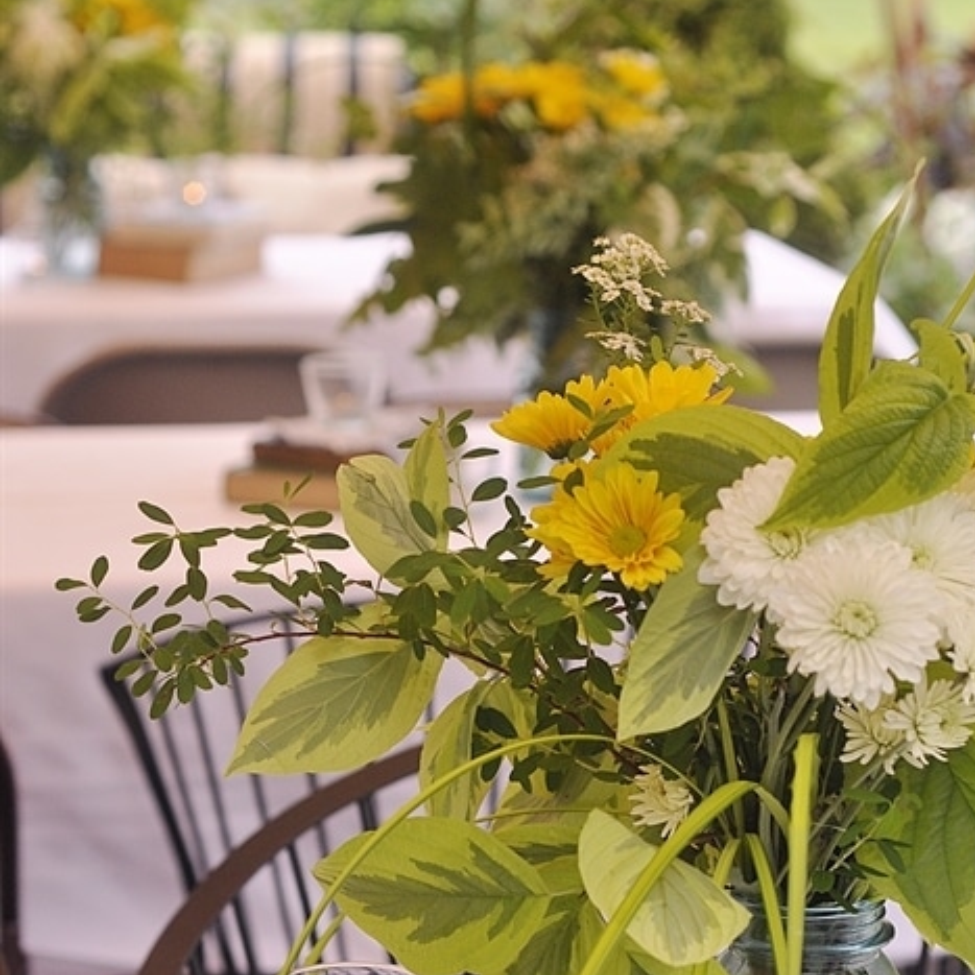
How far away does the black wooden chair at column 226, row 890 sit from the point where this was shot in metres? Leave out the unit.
2.00

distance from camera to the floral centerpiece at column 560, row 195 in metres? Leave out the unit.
2.78

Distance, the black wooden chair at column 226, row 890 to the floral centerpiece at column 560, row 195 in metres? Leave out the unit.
0.91

